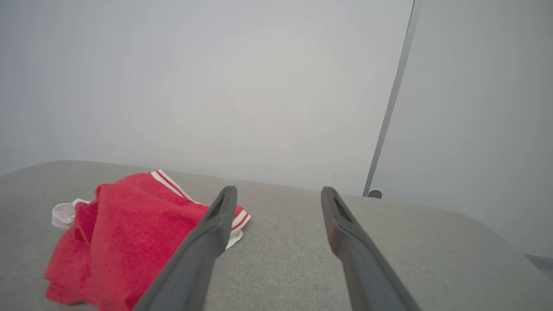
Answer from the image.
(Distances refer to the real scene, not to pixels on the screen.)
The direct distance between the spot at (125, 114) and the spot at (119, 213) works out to 627mm.
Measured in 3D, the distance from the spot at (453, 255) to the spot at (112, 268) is 422mm.
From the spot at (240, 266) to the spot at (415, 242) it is 267mm.
